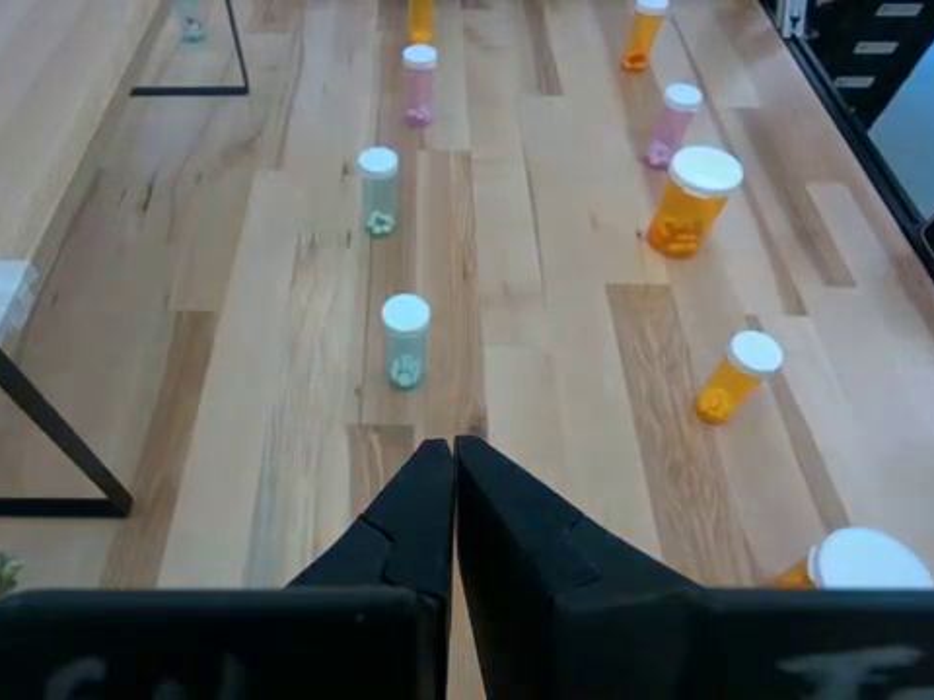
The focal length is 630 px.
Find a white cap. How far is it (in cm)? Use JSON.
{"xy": [859, 560], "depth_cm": 26.5}
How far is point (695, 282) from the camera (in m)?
0.442
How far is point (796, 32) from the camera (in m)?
0.627
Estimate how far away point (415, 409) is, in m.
0.385
